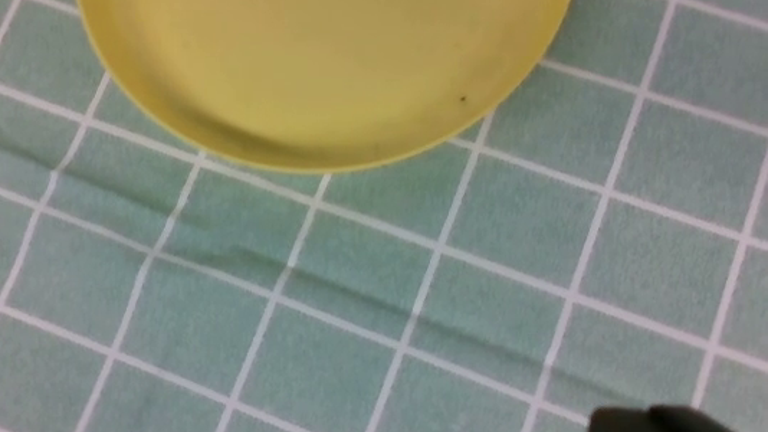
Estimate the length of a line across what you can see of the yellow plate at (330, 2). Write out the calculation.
Real size: about 17.9 cm
Edges: (84, 22), (561, 22)
Size in pixels = 561 - 84 = 477 px
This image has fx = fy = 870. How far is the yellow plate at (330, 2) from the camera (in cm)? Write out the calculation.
Distance = focal length * real size / size in pixels = 870 * 17.9 / 477 = 32.6 cm
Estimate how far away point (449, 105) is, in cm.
32.9
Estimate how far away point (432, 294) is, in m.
0.319
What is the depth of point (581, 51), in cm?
33.4
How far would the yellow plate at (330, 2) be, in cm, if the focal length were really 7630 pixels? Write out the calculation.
Distance = focal length * real size / size in pixels = 7630 * 17.9 / 477 = 286.3 cm
